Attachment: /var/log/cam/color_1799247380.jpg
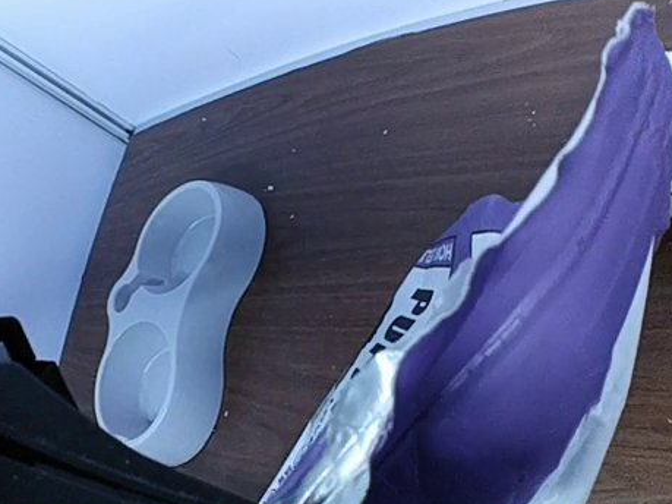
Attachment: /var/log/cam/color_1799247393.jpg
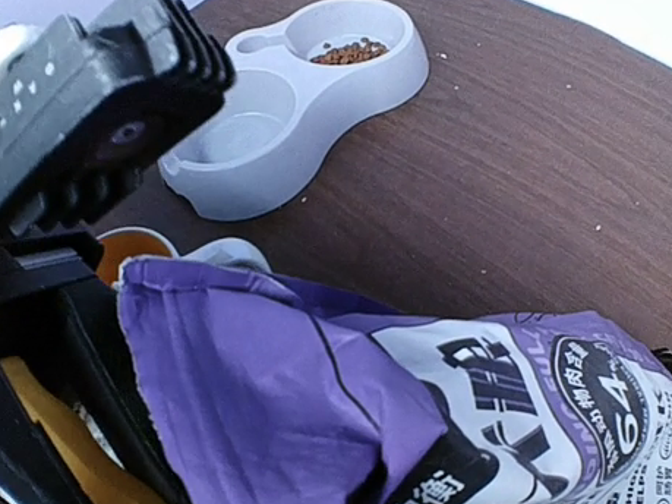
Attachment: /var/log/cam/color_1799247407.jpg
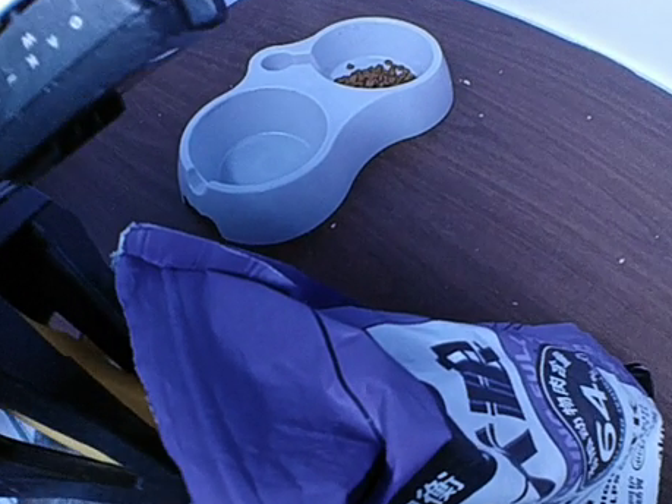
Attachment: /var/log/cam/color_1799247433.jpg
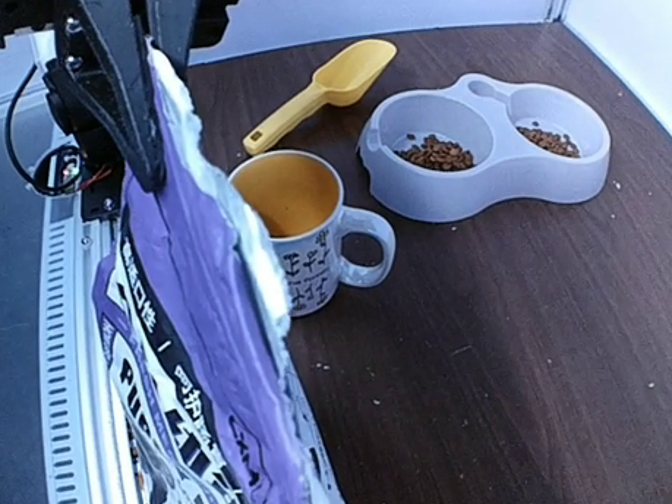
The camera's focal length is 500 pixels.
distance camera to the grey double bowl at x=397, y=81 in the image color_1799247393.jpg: 45.4cm
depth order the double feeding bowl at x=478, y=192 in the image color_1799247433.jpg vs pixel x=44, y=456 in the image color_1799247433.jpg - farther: The double feeding bowl at x=478, y=192 in the image color_1799247433.jpg
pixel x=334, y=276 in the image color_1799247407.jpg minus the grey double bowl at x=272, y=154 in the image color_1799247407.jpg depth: -7.2cm
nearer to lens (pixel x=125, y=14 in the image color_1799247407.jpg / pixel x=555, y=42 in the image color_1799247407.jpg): Pixel x=125, y=14 in the image color_1799247407.jpg
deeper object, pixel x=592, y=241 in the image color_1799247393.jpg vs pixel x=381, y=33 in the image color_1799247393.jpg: Pixel x=381, y=33 in the image color_1799247393.jpg
